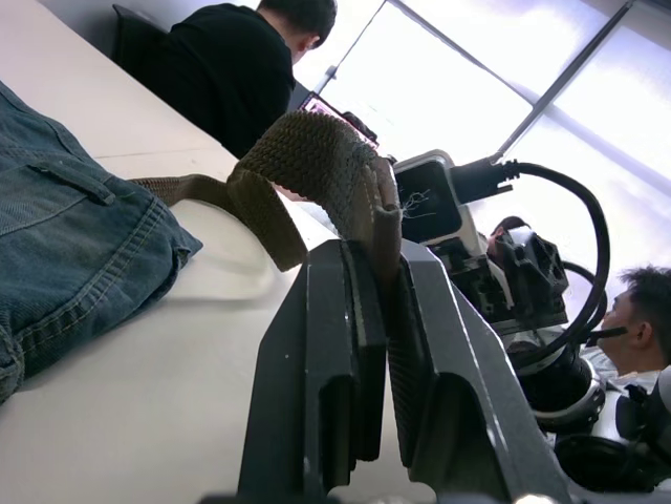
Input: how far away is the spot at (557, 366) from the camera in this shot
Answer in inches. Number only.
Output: 11.3
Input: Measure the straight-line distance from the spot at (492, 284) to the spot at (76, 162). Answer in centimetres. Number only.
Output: 30.7
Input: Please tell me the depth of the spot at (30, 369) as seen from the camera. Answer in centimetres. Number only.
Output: 18.0
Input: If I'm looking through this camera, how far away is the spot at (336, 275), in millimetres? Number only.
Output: 71
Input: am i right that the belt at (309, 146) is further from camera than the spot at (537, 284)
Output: No
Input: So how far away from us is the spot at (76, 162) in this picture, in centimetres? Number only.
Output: 30.6
